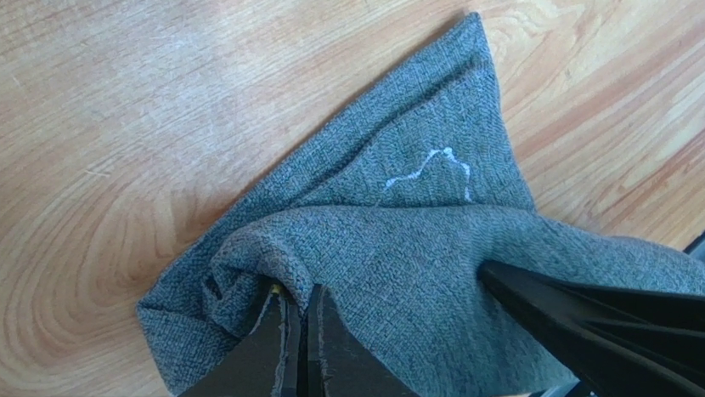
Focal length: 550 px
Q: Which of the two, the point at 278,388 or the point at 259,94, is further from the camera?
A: point at 259,94
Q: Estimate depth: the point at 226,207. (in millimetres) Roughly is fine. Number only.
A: 154
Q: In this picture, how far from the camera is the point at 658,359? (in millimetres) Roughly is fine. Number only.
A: 162
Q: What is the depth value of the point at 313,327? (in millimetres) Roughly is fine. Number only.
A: 108
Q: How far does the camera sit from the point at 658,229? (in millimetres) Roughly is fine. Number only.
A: 310
